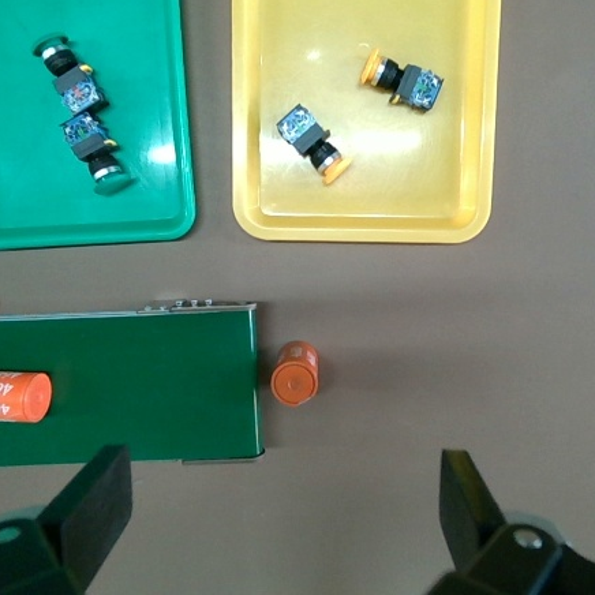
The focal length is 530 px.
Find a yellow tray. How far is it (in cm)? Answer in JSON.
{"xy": [320, 2], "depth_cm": 54.2}
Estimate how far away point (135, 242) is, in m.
0.571
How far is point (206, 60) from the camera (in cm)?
54.8
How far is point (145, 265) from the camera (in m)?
0.574
